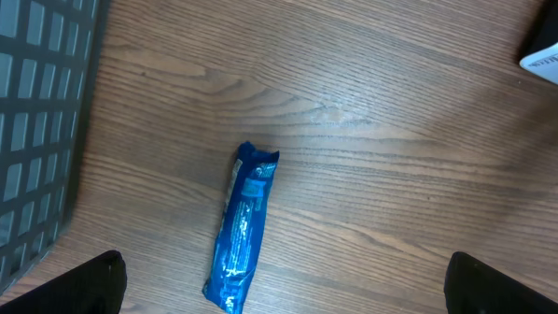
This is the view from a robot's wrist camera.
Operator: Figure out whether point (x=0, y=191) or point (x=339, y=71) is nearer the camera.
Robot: The nearer one is point (x=0, y=191).
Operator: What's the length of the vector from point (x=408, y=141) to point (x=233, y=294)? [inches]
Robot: About 10.0 in, straight-line.
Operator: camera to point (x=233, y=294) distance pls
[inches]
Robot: About 12.4 in from the camera.
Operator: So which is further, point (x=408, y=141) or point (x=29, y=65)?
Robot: Point (x=408, y=141) is farther.
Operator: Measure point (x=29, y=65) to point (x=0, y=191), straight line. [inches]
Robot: They're about 3.4 in apart.
